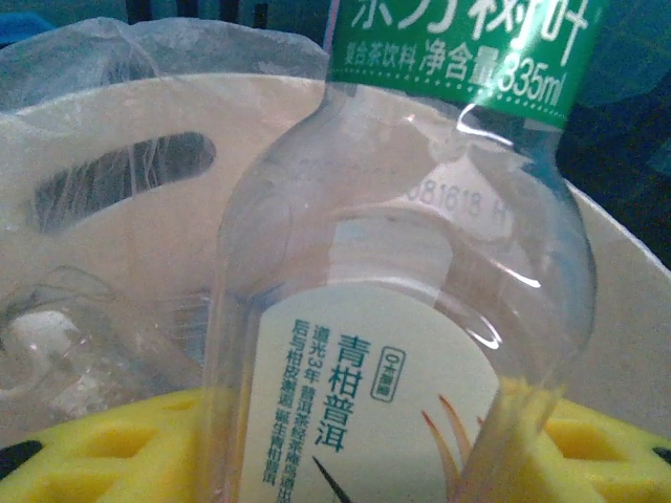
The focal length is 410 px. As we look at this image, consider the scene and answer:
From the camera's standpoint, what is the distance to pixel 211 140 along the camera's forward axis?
0.197 m

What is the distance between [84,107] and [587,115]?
1.551ft

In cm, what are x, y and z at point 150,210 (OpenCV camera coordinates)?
(-9.0, -2.0, 19.9)

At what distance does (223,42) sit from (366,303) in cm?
15.9

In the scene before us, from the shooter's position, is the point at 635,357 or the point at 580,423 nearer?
the point at 580,423

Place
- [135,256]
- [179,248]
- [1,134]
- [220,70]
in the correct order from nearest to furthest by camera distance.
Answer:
[1,134]
[220,70]
[135,256]
[179,248]

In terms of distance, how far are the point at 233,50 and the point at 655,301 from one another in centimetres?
19.6

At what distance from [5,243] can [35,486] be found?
119mm

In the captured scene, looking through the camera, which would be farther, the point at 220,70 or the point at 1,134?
the point at 220,70

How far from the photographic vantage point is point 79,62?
0.478 feet

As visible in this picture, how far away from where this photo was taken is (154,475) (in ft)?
0.186

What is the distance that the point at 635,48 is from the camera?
385 millimetres

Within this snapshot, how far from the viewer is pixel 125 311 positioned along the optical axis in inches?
8.28

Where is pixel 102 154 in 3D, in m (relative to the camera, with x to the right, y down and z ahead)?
(-0.094, -0.039, 0.164)

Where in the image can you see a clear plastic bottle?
(419, 262)

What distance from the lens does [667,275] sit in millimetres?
151

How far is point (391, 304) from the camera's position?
53mm

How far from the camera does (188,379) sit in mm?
212
